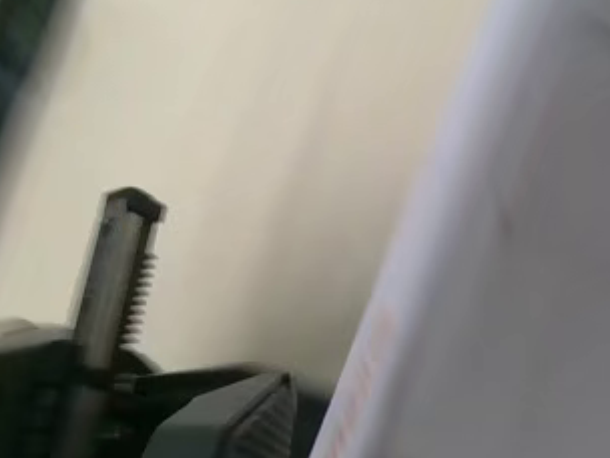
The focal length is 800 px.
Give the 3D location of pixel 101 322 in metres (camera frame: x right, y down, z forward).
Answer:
(-0.046, 0.022, 0.189)

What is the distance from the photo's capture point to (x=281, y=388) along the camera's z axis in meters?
0.096

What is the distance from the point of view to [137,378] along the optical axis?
192 mm

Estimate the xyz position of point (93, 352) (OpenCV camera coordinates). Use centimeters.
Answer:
(-4.7, 2.8, 18.6)

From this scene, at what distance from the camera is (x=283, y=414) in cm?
9.2

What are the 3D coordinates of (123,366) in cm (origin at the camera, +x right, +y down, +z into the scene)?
(-4.2, 3.2, 18.9)

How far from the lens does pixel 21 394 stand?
0.604 feet

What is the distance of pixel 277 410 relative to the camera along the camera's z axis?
0.091 m

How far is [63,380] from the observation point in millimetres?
183

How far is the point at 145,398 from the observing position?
0.617 ft

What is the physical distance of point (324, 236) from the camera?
0.296 meters

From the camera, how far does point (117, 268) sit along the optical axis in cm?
19.4

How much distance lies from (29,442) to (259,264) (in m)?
0.153
